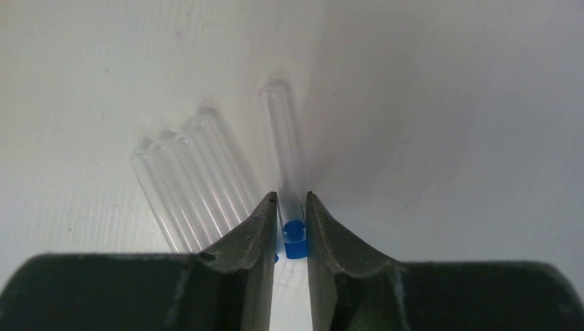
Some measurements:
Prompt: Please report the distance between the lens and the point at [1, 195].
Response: approx. 6.9 in

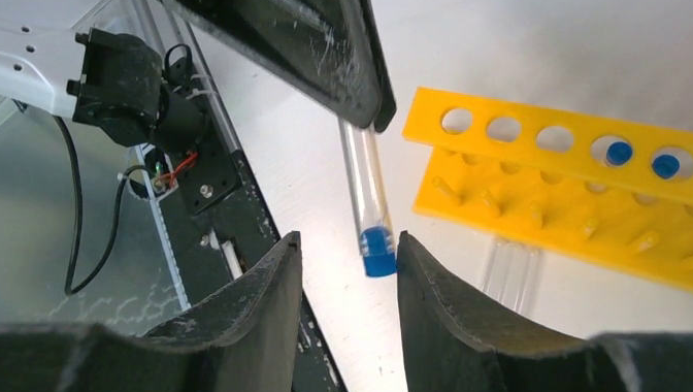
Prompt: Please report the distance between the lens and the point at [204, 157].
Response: approx. 19.5 in

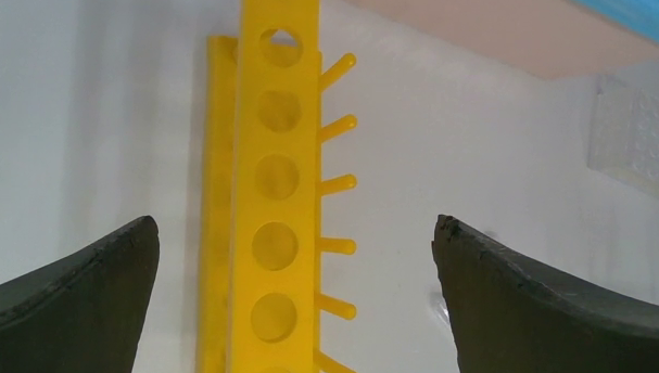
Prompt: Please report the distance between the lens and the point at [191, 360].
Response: approx. 10.9 in

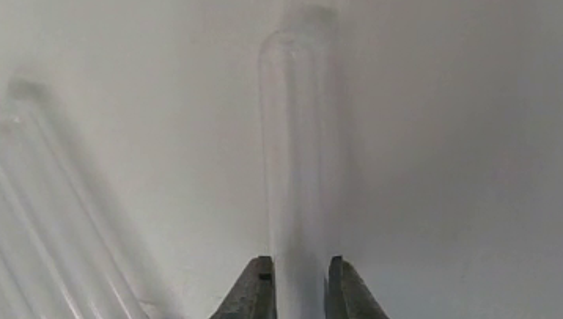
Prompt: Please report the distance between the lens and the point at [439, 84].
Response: approx. 5.8 in

